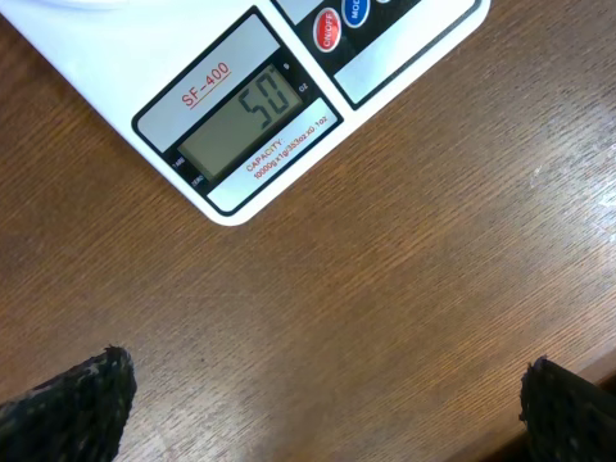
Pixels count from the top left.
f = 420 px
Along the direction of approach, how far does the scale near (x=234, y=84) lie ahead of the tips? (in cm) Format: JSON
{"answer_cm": 10.4}
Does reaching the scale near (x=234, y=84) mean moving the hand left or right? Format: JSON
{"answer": "left"}
